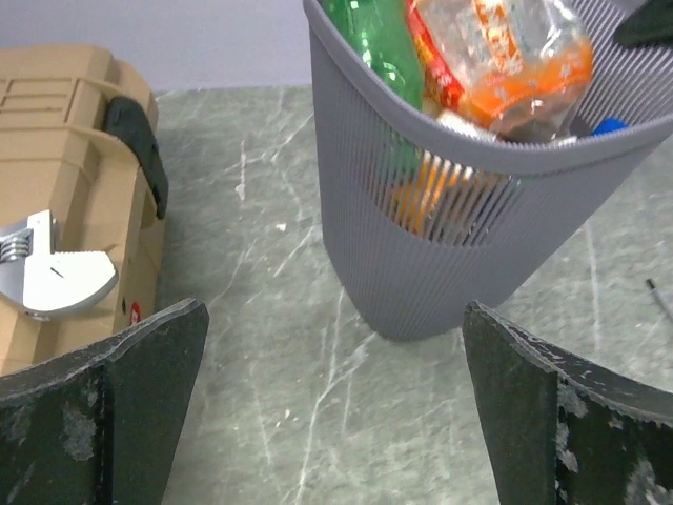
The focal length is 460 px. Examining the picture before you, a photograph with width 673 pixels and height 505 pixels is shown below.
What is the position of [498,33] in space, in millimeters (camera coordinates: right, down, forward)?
(123, -165, 336)

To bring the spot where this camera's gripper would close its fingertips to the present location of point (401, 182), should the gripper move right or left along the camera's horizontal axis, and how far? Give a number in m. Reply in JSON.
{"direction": "right", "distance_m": 0.040}

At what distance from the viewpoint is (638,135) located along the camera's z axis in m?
0.224

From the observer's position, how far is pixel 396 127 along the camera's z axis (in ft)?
0.781

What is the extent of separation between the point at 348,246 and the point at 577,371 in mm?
320

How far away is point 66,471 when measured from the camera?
0.078 metres

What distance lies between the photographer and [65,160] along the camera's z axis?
0.316m

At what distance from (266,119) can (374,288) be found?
0.369m

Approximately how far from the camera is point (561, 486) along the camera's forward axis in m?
0.078

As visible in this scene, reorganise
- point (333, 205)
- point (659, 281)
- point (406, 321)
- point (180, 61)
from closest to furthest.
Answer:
point (333, 205) → point (406, 321) → point (659, 281) → point (180, 61)

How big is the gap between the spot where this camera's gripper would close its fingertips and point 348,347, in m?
0.337

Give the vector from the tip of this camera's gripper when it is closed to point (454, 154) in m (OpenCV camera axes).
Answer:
(0.061, -0.068, 0.079)

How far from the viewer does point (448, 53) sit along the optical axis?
1.114 feet

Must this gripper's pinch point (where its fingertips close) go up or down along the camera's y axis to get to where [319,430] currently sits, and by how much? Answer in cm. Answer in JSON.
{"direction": "down", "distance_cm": 15.1}

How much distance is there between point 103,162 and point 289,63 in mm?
414

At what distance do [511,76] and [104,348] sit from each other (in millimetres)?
332

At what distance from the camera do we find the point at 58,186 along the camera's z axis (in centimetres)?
30.4

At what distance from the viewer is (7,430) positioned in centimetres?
6.5

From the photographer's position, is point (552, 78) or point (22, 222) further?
point (552, 78)

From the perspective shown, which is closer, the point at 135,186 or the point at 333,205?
the point at 135,186

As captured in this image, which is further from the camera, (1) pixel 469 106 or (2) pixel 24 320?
(1) pixel 469 106

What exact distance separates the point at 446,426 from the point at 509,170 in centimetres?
29.5

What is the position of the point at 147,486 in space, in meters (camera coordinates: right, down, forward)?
(-0.045, 0.056, 0.109)

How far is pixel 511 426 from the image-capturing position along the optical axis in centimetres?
10.2

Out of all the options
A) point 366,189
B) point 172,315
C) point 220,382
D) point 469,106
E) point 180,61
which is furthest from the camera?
point 180,61

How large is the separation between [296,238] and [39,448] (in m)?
0.480

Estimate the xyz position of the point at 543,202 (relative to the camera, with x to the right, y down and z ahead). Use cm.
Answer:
(12.3, -3.0, 26.6)
